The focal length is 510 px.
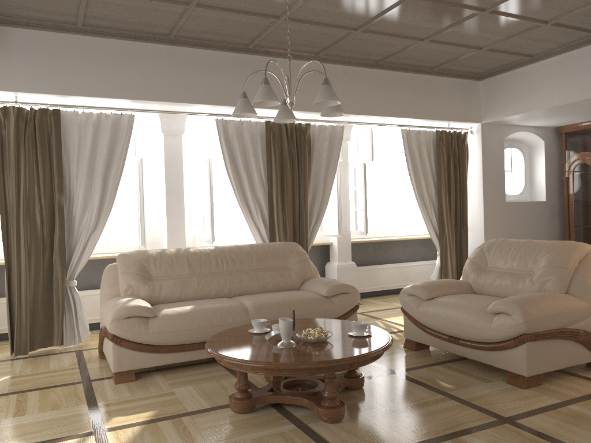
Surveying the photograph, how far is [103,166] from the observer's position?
4858mm

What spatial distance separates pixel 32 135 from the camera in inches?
180

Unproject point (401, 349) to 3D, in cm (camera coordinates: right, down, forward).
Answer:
(89, 108, 430)

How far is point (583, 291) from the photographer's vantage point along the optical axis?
11.7 ft

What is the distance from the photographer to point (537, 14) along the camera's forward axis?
462cm

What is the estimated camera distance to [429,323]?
4.02m

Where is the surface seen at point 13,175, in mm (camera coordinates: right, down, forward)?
(-2469, -407, 4482)

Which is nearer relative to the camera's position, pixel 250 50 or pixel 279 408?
pixel 279 408

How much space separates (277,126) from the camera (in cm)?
561

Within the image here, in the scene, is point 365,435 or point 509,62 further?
point 509,62

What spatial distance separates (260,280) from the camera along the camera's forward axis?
466 centimetres

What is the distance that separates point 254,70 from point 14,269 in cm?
299

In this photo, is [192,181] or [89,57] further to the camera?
[192,181]

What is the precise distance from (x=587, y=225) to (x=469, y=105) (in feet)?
7.73

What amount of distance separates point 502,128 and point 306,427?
554 centimetres

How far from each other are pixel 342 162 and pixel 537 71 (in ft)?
8.20

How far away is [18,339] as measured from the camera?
4.48 m

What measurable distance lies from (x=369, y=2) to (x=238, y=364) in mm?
3110

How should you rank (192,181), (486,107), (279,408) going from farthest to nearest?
(486,107), (192,181), (279,408)

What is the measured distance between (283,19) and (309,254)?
122 inches

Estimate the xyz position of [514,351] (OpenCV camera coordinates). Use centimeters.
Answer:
(143, 85, 334)

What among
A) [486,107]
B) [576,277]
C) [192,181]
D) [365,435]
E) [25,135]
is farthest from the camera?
[486,107]

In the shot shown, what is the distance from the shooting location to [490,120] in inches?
262
